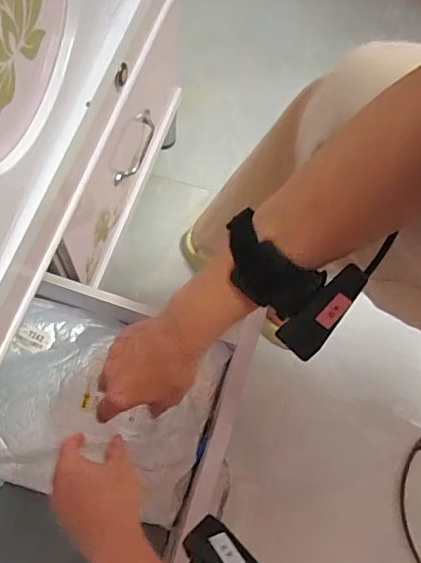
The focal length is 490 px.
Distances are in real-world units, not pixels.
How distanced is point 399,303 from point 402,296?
13mm

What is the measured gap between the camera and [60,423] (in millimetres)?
517

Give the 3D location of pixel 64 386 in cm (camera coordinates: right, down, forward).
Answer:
(-17.3, 12.4, 53.3)

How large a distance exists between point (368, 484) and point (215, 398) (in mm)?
317

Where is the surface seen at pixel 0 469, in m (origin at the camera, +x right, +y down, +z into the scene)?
(-0.247, 0.220, 0.517)

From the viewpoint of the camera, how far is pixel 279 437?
0.728m

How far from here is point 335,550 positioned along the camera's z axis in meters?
0.656

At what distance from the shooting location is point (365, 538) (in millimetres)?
675

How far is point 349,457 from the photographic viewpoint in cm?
73.4

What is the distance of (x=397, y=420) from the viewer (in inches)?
30.61

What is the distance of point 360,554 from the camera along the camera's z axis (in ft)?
2.161

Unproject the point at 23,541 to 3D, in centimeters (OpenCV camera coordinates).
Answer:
(-21.2, 29.3, 49.5)

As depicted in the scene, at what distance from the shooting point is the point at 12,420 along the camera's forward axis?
0.511 meters

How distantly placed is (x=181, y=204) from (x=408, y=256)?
22.88 inches

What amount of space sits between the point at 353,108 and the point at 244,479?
0.514 meters

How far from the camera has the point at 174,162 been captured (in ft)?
3.110

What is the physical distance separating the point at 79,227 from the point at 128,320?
9.80 inches

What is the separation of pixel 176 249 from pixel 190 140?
0.247m
